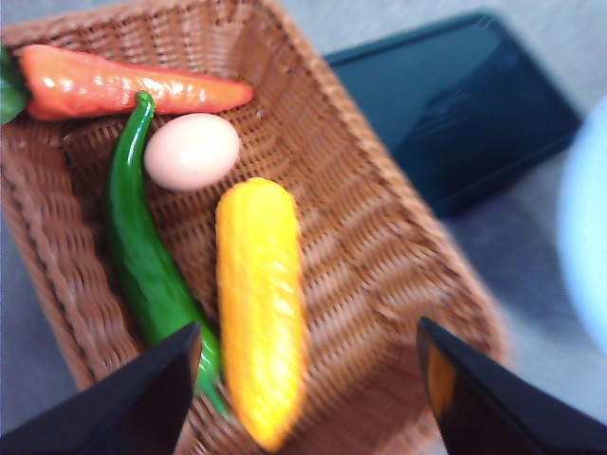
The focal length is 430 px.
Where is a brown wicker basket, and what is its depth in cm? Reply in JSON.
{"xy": [378, 247], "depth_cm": 27.4}
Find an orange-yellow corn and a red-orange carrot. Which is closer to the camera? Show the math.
Orange-yellow corn: at (260, 302), depth ≈ 22.4 cm
Red-orange carrot: at (122, 84), depth ≈ 24.9 cm
Depths: 22.4 < 24.9
Answer: orange-yellow corn
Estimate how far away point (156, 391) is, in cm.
9.4
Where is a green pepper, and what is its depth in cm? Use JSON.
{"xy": [137, 247], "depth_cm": 23.1}
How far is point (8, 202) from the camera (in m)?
0.204
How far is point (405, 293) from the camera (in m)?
0.269
